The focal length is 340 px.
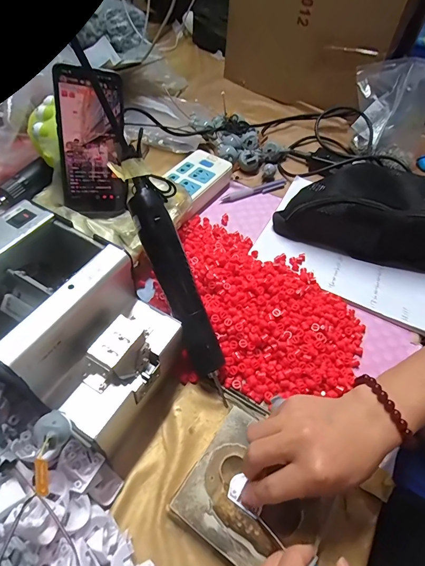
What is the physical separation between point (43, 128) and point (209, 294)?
301mm

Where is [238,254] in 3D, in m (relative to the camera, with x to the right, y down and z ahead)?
(0.036, -0.040, 0.475)

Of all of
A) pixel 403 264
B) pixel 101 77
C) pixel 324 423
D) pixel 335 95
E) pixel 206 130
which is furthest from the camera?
pixel 335 95

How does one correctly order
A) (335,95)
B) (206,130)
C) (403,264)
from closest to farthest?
(403,264) → (206,130) → (335,95)

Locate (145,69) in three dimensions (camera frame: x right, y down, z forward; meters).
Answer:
(-0.176, -0.564, 0.894)

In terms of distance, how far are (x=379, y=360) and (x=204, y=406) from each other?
22.4 centimetres

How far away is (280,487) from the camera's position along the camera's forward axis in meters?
0.24

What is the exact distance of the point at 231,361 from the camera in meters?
0.38

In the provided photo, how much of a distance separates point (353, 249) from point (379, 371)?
0.20 metres

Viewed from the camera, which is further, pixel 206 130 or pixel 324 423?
pixel 206 130

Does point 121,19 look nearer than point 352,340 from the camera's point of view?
No

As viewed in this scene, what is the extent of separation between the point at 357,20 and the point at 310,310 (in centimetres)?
86.3

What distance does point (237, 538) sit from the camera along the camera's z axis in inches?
10.76

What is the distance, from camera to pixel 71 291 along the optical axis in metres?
0.26

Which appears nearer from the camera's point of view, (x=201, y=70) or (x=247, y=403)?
(x=247, y=403)

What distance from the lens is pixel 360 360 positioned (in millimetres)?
413

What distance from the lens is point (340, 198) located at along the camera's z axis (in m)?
0.48

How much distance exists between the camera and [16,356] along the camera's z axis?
0.748 feet

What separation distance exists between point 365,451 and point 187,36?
1.52 meters

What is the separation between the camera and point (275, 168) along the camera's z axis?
663 mm

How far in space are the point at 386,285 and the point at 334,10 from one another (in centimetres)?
83.8

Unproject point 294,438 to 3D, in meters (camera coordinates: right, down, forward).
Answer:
(0.059, 0.113, 0.246)

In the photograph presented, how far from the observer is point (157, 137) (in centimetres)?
65.2
